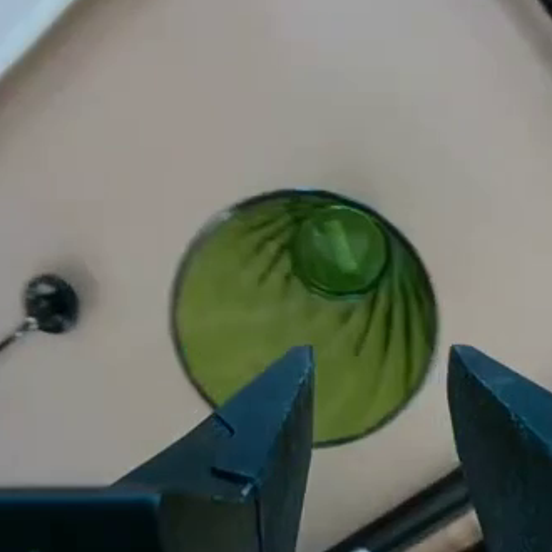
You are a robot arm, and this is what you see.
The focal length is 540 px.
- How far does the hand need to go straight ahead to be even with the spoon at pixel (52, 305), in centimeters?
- 21.6 centimeters
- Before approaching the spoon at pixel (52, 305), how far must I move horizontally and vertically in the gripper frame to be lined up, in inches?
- Left: 7.6 inches; down: 3.0 inches
